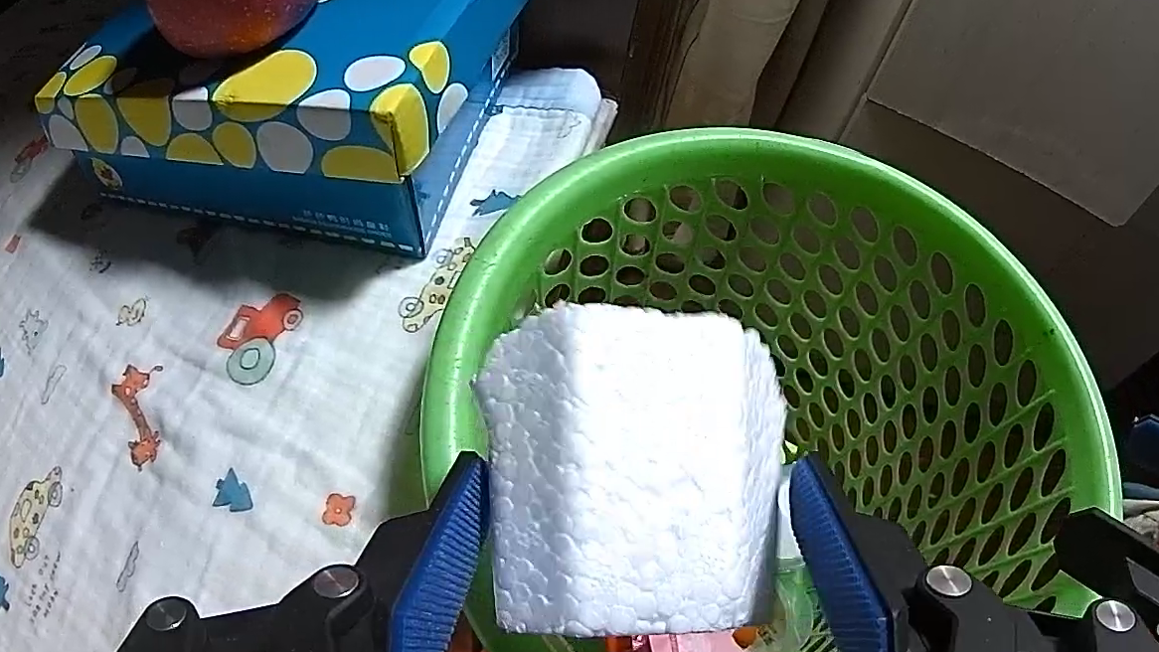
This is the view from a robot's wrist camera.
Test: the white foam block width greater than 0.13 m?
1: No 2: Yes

1

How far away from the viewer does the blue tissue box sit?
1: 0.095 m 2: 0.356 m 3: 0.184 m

3

